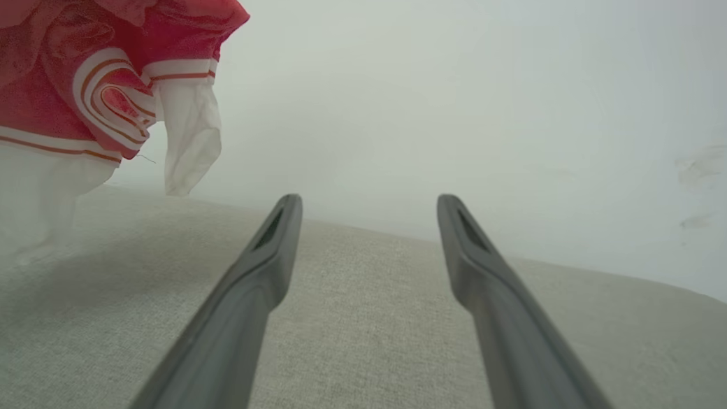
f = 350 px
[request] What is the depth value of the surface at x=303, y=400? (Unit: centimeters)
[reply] 22.5
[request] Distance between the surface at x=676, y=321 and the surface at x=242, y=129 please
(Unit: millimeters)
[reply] 671
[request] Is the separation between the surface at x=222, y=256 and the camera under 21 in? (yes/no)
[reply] yes
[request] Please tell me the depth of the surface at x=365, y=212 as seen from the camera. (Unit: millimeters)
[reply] 640
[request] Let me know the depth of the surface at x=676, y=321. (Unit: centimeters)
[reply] 33.5
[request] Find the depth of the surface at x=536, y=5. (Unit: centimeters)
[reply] 45.2
